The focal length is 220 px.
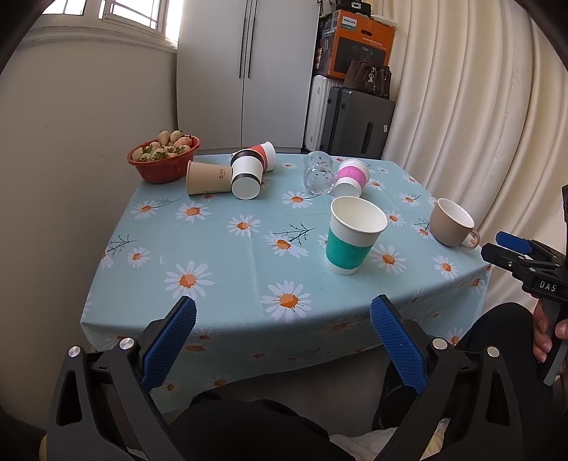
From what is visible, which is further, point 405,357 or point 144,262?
point 144,262

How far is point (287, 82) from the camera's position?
4.431ft

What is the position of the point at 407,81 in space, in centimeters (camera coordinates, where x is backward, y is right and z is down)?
(-93.9, 75.4, -95.9)

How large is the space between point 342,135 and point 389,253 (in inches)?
44.17

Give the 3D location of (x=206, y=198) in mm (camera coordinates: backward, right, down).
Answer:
(-417, -158, -78)

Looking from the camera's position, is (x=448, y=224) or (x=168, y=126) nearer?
(x=448, y=224)

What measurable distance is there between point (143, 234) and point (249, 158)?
25.2 centimetres

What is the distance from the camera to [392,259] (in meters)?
0.34

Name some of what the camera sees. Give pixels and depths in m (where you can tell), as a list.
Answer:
- black-banded cup (246, 175): 0.389 m
- pink-banded cup (349, 177): 0.421 m
- table (227, 262): 0.301 m
- clear glass (318, 172)
- green-banded paper cup (354, 235): 0.246 m
- tan cup (208, 177): 0.390 m

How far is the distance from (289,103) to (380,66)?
0.76m

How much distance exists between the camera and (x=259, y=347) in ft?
0.89

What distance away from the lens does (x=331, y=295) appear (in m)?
0.28

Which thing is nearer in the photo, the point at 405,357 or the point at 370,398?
the point at 405,357

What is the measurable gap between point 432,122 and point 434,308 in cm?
107.3

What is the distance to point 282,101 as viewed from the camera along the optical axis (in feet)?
4.77

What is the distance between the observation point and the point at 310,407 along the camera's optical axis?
1.540 feet

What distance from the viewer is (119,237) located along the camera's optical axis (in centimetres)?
30.8

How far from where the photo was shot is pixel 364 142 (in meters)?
1.27
